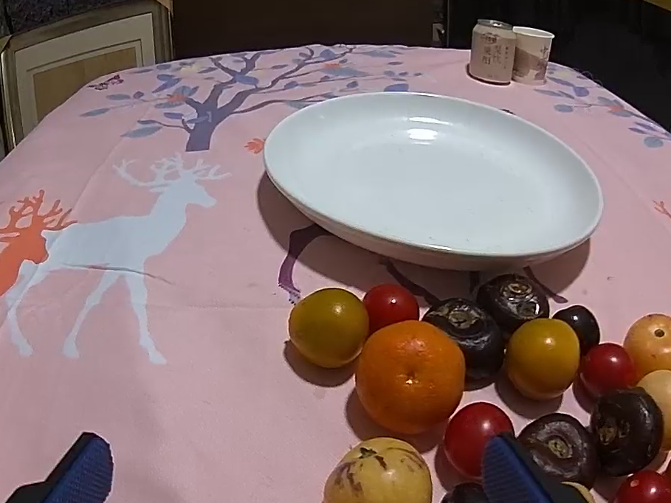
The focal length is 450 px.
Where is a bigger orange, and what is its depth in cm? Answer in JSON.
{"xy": [411, 370], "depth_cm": 17.3}
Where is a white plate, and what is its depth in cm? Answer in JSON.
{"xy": [415, 177], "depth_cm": 33.7}
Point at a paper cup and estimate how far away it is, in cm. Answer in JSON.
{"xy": [534, 43], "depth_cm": 50.9}
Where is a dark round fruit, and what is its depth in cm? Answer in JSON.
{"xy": [472, 330], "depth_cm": 20.8}
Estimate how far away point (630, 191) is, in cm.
34.0
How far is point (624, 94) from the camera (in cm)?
119.5
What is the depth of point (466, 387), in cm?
20.8
